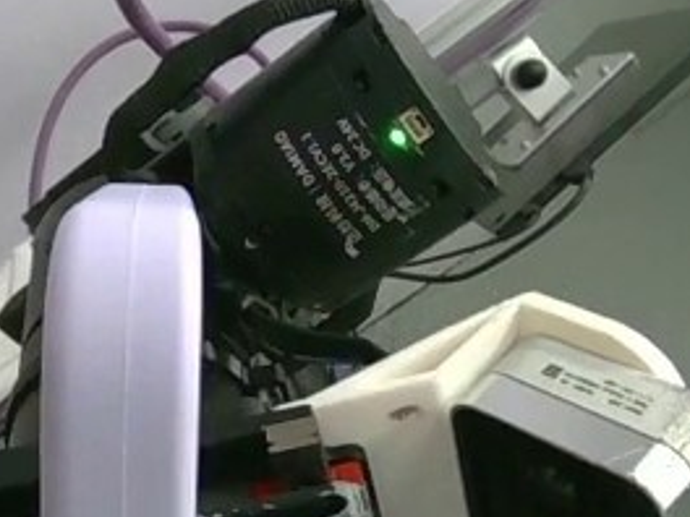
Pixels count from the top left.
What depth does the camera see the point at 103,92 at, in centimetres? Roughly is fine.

Its depth is about 78 cm.

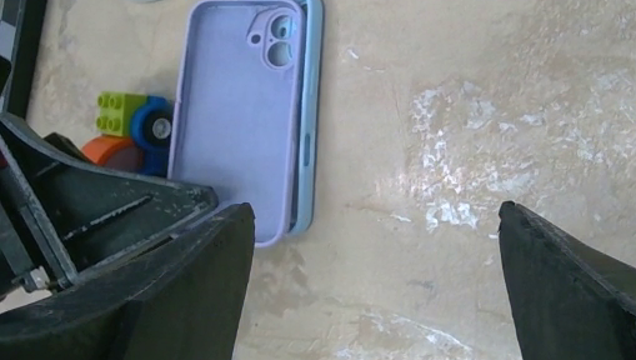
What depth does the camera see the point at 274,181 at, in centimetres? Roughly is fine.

Its depth is about 35 cm.

